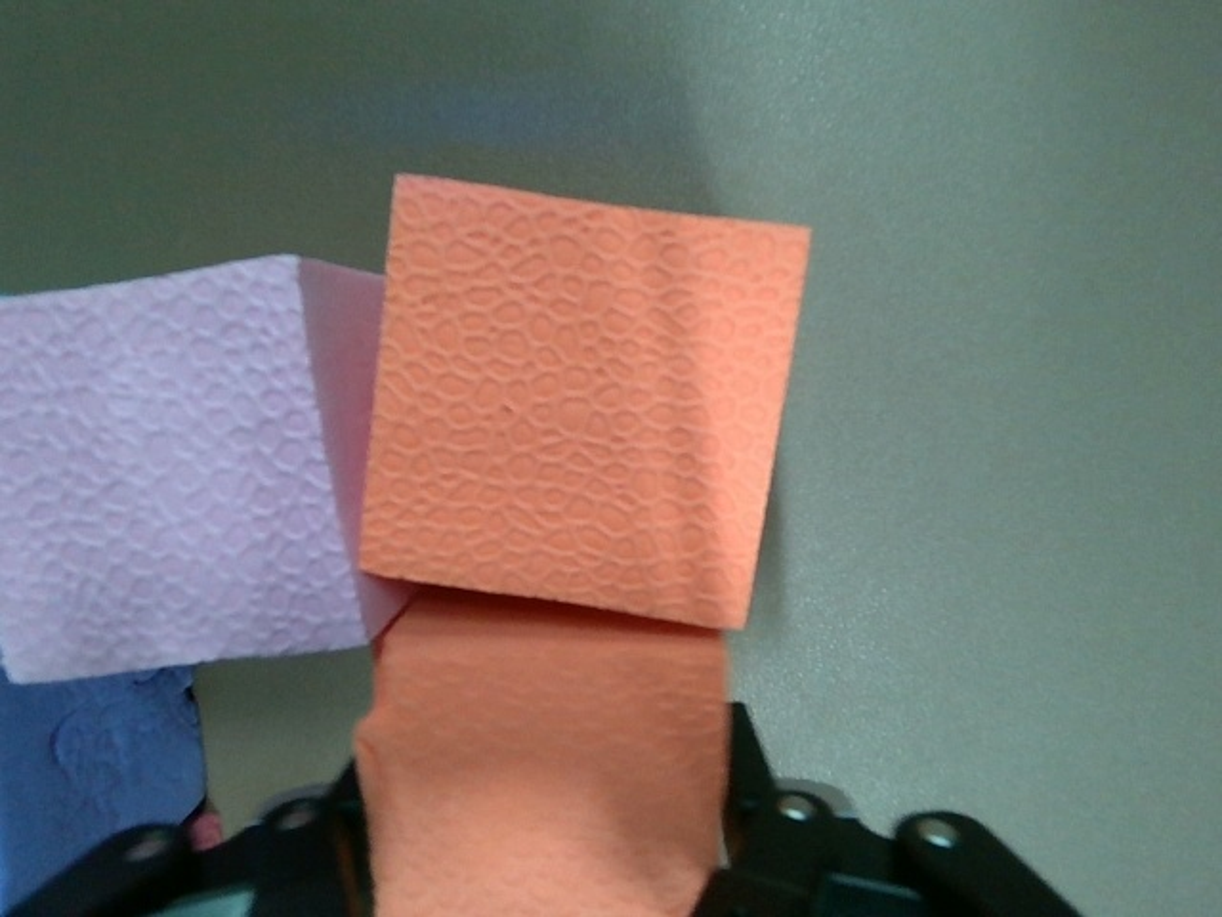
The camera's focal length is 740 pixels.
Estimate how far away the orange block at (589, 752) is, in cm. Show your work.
Real size ~ 5.7 cm
Opposite edges: (356, 752), (726, 752)
Apparent size = 726 - 356 = 370 px
Depth = focal length * real size / apparent size = 740 * 5.7 / 370 = 11.4 cm
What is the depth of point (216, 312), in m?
0.103
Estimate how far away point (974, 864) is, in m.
0.097
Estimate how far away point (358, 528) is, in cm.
11.3
